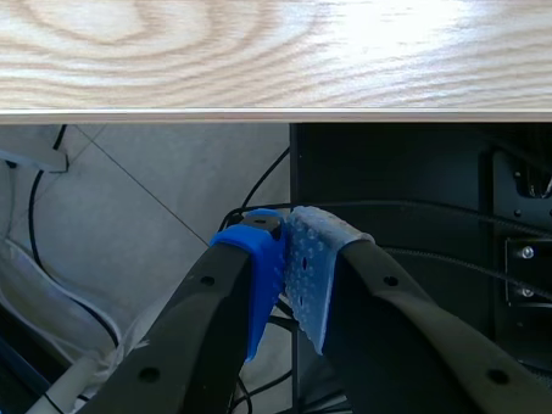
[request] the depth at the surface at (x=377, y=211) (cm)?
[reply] 39.3 centimeters from the camera.
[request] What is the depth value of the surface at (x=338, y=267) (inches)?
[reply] 4.1 inches or so.
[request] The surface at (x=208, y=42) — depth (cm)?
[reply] 14.7 centimeters.
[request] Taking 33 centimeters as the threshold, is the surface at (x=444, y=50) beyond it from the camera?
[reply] no
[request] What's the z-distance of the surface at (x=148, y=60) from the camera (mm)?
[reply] Approximately 145 millimeters.
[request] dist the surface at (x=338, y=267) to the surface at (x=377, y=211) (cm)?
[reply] 29.8 centimeters or so.
